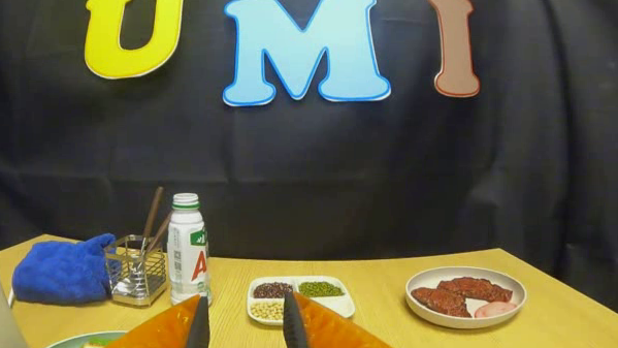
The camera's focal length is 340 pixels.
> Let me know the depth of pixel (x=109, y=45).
I'd estimate 678 mm.
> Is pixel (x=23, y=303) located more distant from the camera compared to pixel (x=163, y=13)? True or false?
False
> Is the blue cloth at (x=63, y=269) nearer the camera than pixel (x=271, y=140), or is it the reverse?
The blue cloth at (x=63, y=269) is nearer the lens.
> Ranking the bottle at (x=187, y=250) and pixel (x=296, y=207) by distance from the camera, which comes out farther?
Pixel (x=296, y=207) is farther.
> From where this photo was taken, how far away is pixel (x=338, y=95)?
Its depth is about 695 mm.
